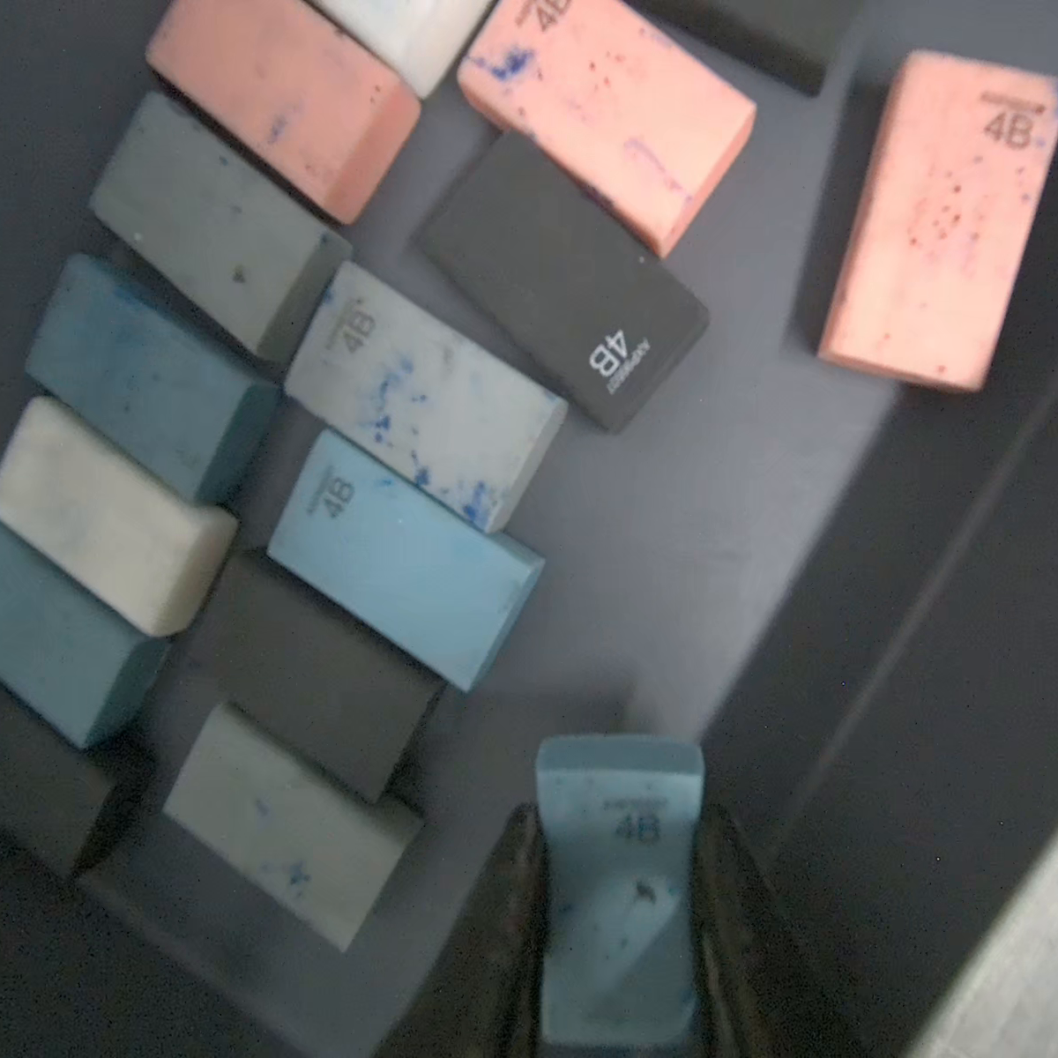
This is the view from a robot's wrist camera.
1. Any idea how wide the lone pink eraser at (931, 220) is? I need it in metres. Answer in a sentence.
The real width of the lone pink eraser at (931, 220) is roughly 0.027 metres.
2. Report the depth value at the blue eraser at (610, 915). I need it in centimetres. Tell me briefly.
The blue eraser at (610, 915) sits 8.5 centimetres from the camera.
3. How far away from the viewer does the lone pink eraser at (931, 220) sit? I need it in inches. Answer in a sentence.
In camera coordinates, the lone pink eraser at (931, 220) has a depth of 3.6 inches.
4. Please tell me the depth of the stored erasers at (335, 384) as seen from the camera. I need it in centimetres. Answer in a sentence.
Measured from the camera, the stored erasers at (335, 384) is 10.3 centimetres away.
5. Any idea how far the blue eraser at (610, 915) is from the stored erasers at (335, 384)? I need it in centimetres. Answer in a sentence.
The straight-line distance between the blue eraser at (610, 915) and the stored erasers at (335, 384) is 9.1 centimetres.
